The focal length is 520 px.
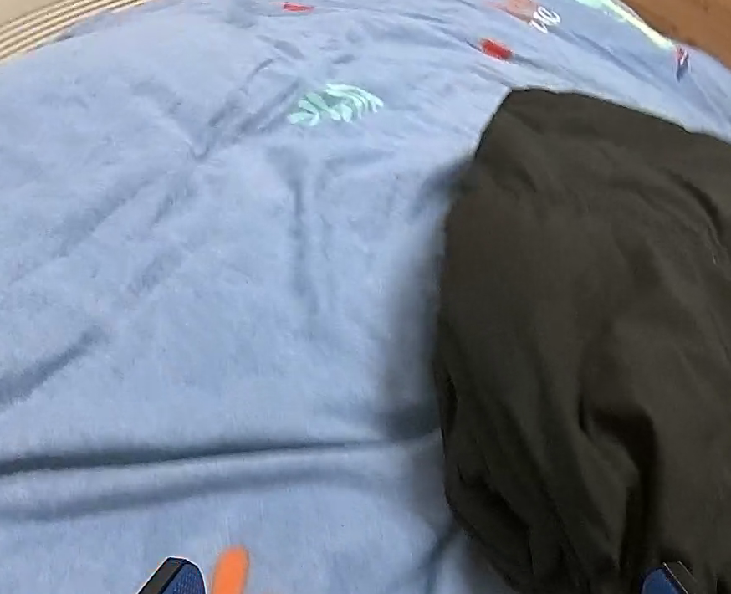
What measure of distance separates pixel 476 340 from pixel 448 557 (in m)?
0.083

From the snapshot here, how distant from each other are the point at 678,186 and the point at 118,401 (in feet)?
0.963

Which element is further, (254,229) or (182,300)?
(254,229)

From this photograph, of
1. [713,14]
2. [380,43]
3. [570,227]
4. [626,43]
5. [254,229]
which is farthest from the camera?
[713,14]

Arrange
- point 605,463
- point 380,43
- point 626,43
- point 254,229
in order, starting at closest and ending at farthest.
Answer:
point 605,463, point 254,229, point 380,43, point 626,43

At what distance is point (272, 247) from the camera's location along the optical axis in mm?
258

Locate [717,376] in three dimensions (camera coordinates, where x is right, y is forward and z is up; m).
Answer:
(0.134, 0.164, -0.024)

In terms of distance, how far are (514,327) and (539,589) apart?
9.6 cm

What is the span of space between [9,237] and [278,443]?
0.166 metres

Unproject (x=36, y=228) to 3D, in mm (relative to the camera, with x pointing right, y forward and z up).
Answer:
(-159, 214, 42)

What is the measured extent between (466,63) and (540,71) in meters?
0.151

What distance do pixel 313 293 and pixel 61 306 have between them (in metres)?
0.117

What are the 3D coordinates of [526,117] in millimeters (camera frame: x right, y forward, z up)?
(98, 306, 119)

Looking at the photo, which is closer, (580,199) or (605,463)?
(605,463)

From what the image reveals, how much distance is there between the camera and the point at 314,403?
205 mm

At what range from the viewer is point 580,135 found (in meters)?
0.284

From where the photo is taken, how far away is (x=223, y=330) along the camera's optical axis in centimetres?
21.9

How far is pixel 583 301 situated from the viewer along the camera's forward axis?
185 mm

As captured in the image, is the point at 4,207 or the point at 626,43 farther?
the point at 626,43

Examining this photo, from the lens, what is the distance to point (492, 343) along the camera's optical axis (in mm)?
186

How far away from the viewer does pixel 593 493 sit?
0.468 feet

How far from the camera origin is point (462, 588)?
16.5 cm

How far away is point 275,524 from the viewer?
0.560 feet
